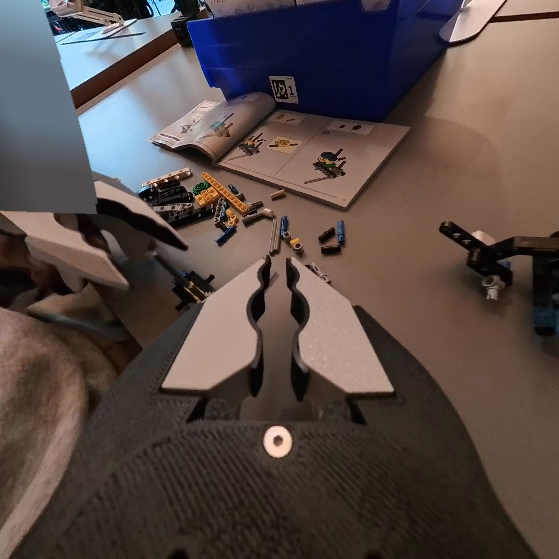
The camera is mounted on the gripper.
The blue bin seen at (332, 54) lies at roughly 9.3in from the camera.
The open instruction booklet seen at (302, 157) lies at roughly 10.5in from the camera.
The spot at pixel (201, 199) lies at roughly 10.6in from the camera.
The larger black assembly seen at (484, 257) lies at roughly 5.8in from the camera.
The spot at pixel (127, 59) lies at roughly 25.7in from the camera.
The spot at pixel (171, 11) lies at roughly 120.9in from the camera.
